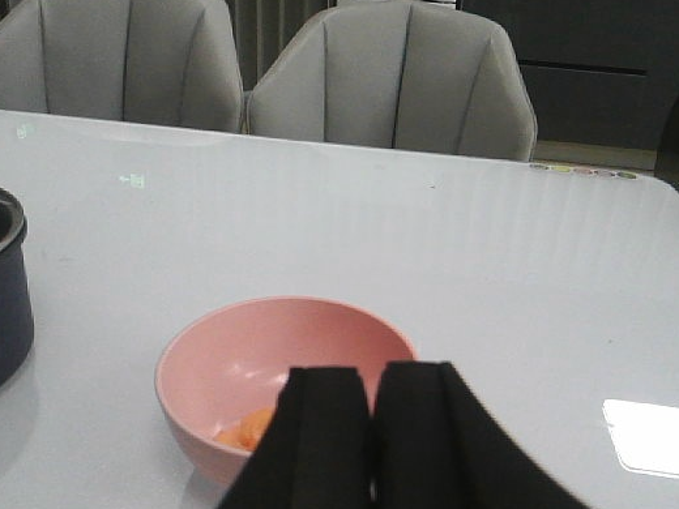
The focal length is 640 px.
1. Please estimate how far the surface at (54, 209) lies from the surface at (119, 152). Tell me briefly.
It comes to 175 millimetres.
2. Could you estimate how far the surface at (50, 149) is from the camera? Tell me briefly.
Looks like 789 millimetres.
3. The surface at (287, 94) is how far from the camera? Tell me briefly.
The camera is 1062 millimetres from the surface at (287, 94).
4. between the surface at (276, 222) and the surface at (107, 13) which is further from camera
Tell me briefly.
The surface at (107, 13) sits farther back.
